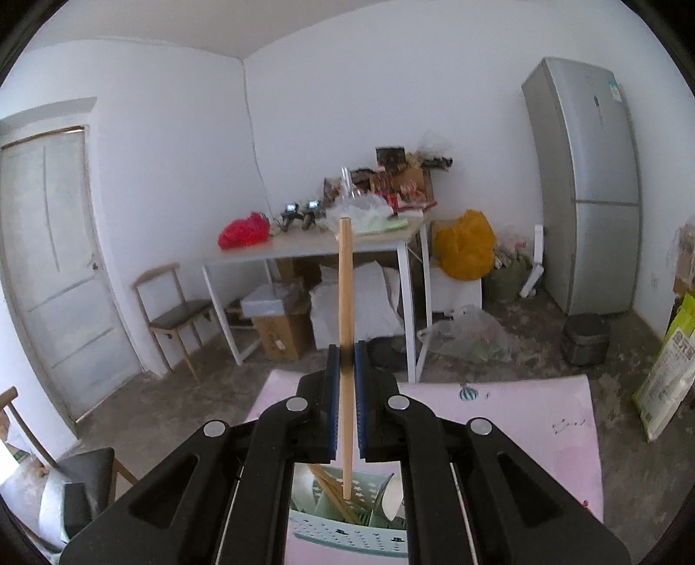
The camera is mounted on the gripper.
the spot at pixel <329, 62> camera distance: 5.7 feet
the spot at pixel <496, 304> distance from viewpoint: 5.4 feet
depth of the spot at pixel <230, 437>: 0.2 feet
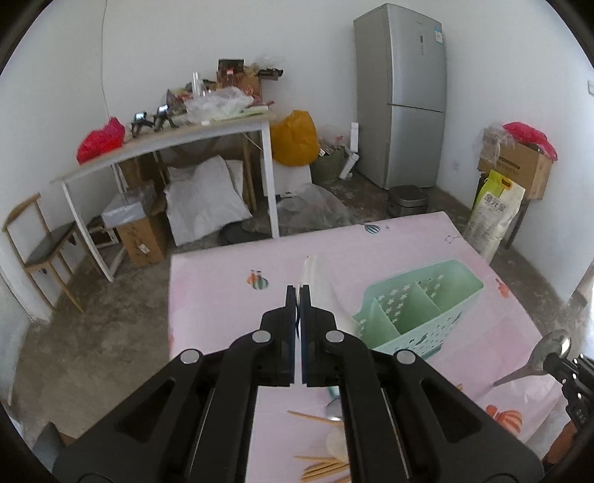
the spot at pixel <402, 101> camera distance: 4.5 feet
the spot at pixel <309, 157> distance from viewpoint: 5.4 feet
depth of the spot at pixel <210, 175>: 4.3 feet
